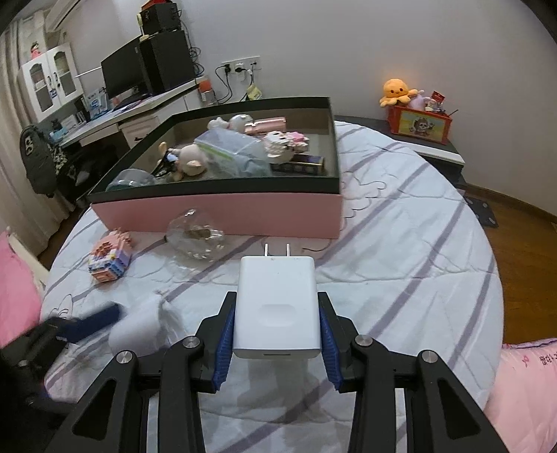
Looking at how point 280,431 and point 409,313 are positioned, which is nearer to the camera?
point 280,431

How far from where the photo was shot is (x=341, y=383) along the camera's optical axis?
0.061 meters

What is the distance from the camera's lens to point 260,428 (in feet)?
0.305

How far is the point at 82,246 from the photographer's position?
222mm

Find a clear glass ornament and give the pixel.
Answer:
(196, 236)

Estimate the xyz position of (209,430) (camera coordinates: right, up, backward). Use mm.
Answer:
(-41, -121, -92)

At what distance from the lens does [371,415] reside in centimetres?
4.1

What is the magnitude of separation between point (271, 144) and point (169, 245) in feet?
0.473

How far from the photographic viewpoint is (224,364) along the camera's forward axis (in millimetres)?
75

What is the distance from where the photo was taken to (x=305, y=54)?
1.002m

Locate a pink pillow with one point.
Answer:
[537,389]

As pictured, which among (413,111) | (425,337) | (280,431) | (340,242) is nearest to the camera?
(280,431)

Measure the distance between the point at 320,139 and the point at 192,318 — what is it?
0.283 m

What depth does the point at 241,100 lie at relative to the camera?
128.4 cm

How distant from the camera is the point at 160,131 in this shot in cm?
33.0

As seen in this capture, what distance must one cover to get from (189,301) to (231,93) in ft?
4.714

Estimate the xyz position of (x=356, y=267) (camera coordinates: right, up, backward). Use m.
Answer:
(0.059, -0.031, -0.164)

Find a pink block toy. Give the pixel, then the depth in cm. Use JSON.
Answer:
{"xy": [110, 256], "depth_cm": 17.5}

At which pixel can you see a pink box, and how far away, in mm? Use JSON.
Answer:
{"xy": [220, 210], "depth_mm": 186}

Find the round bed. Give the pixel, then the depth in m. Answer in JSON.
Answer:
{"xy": [410, 247], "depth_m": 0.170}

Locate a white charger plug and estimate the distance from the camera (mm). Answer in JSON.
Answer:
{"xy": [278, 307], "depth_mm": 97}

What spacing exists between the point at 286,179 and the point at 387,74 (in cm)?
127.8

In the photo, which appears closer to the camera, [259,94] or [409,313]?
[409,313]
